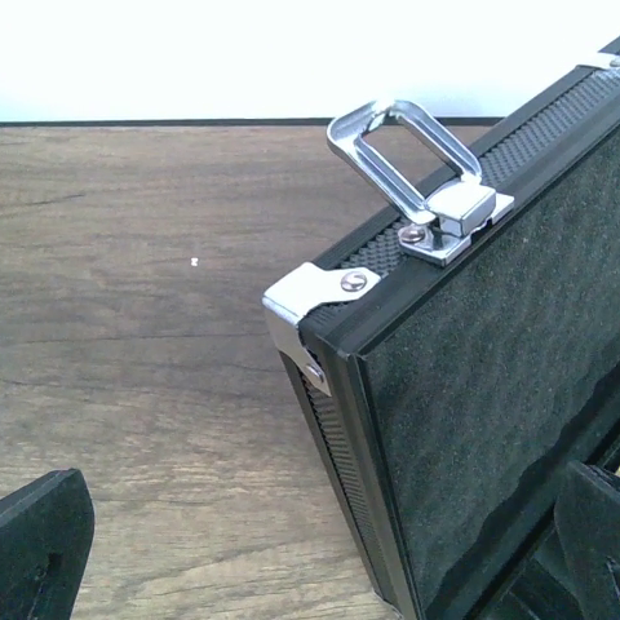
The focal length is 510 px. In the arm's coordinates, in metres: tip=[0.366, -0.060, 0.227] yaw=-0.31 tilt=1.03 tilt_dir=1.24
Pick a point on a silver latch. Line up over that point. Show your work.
Silver latch: pixel (310, 304)
Where the gripper would land: (314, 601)
Error right in the image: about -0.004 m
Error up in the image: about 0.039 m
Image right, in the arm's axes = (cos(yaw), sin(yaw)) = (cos(-0.31), sin(-0.31)) = (0.952, -0.305)
Image up, in the arm's axes = (-sin(yaw), cos(yaw)) = (0.305, 0.952)
Move = error right * image right + error up * image up = -0.004 * (0.952, -0.305) + 0.039 * (0.305, 0.952) = (0.008, 0.038) m
New position = tip + move = (0.366, -0.060) + (0.008, 0.038) = (0.374, -0.022) m
Distance to move = sqrt(0.008^2 + 0.038^2) = 0.039 m
Lined up already (within 0.02 m)? 0.039 >= 0.02, so no
